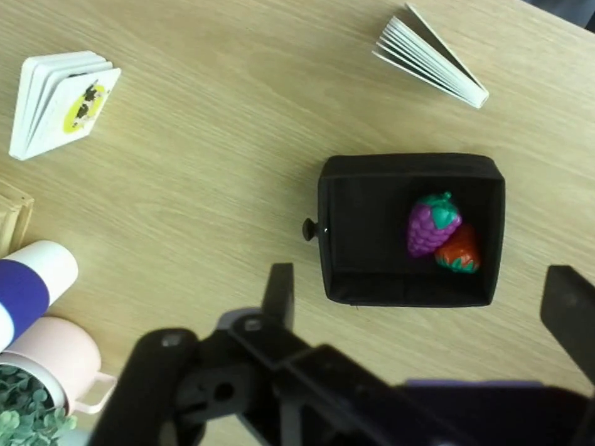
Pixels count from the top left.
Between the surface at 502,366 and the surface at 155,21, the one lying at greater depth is the surface at 502,366.
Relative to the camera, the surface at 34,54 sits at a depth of 498 mm.
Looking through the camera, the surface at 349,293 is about 481 mm away.
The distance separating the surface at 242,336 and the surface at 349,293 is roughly 379 mm.
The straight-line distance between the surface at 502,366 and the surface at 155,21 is 539 mm.
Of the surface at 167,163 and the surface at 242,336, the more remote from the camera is the surface at 167,163.
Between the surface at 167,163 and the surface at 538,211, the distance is 398 mm.
